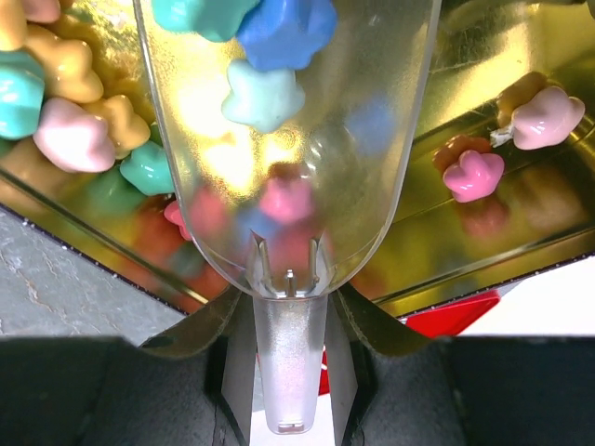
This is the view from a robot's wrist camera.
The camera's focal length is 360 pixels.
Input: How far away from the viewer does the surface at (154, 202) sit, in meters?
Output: 0.145 m
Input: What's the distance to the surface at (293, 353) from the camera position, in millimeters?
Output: 121 mm
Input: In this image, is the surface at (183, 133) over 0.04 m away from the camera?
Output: yes
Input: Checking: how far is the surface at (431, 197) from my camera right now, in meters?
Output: 0.160 m
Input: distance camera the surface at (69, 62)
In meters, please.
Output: 0.100 m
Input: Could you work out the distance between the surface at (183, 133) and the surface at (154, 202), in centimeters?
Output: 7.2 cm
